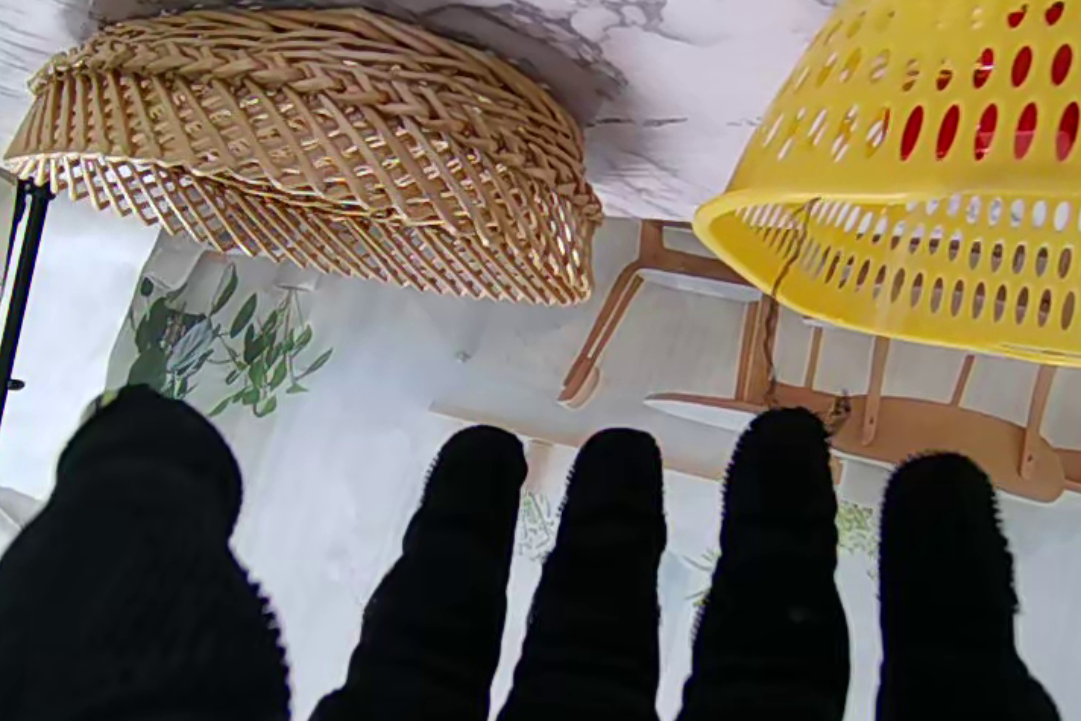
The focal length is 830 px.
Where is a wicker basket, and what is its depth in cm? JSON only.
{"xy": [313, 138], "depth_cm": 27.4}
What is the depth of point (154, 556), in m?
0.066
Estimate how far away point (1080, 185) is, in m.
0.144
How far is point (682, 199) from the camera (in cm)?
44.0
